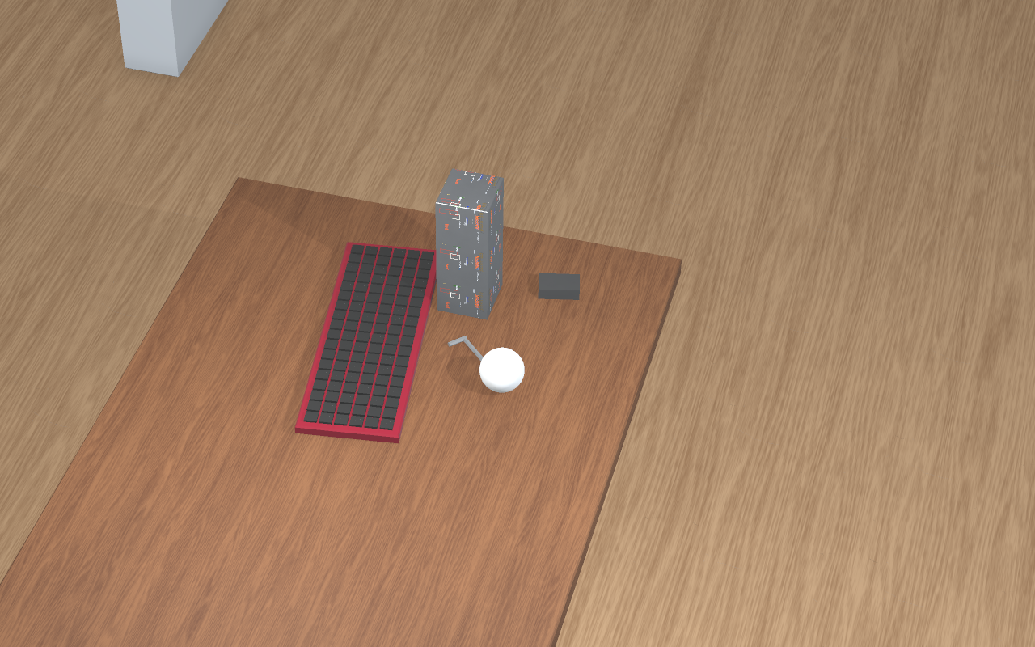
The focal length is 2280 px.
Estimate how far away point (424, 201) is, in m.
4.14
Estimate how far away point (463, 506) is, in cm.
274.0
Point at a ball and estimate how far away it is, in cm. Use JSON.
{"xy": [501, 370], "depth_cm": 284.7}
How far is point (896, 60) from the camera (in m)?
4.49
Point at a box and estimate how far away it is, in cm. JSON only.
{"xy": [469, 243], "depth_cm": 290.7}
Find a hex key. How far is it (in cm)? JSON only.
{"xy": [468, 344], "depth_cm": 294.5}
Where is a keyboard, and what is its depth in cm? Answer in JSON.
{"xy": [369, 344], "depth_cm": 292.5}
